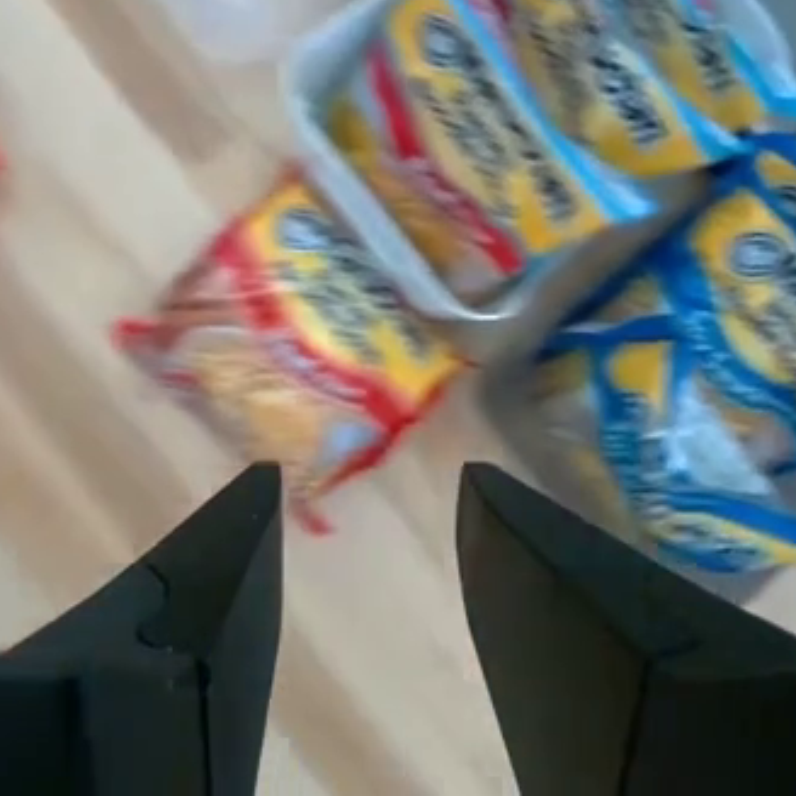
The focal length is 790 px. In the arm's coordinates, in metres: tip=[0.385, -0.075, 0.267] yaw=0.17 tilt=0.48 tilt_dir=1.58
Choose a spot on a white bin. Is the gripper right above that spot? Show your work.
White bin: at (486, 263)
Spot straight below the gripper: (274, 466)
Error right in the picture ≈ 0.087 m
Error up in the picture ≈ 0.088 m
Picture right, in the arm's axes = (cos(yaw), sin(yaw)) = (cos(0.17), sin(0.17)) = (0.986, 0.169)
Picture up, in the arm's axes = (-sin(yaw), cos(yaw)) = (-0.169, 0.986)
Move = error right * picture right + error up * picture up = 0.087 * (0.986, 0.169) + 0.088 * (-0.169, 0.986) = (0.071, 0.101) m
New position = tip + move = (0.385, -0.075) + (0.071, 0.101) = (0.456, 0.026) m
Distance to move = sqrt(0.071^2 + 0.101^2) = 0.123 m
Lined up (within 0.02 m)? 0.123 >= 0.02, so no
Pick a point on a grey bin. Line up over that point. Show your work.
Grey bin: at (738, 518)
Spot straight below the gripper: (274, 466)
Error right in the picture ≈ 0.177 m
Error up in the picture ≈ -0.017 m
Picture right, in the arm's axes = (cos(yaw), sin(yaw)) = (cos(0.17), sin(0.17)) = (0.986, 0.169)
Picture up, in the arm's axes = (-sin(yaw), cos(yaw)) = (-0.169, 0.986)
Move = error right * picture right + error up * picture up = 0.177 * (0.986, 0.169) + (-0.017) * (-0.169, 0.986) = (0.177, 0.013) m
New position = tip + move = (0.385, -0.075) + (0.177, 0.013) = (0.562, -0.062) m
Distance to move = sqrt(0.177^2 + 0.013^2) = 0.177 m
Lined up before the move (within 0.02 m)? 0.177 >= 0.02, so no
